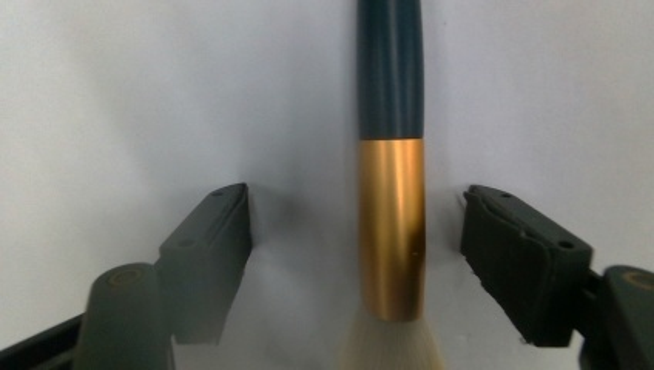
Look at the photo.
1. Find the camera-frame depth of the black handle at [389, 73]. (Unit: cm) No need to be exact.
Close to 7cm.
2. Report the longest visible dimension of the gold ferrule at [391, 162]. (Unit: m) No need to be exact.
Probably 0.04m.
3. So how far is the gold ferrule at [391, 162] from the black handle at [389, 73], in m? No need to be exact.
approx 0.02m
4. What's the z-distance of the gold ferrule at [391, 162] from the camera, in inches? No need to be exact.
About 3in from the camera.
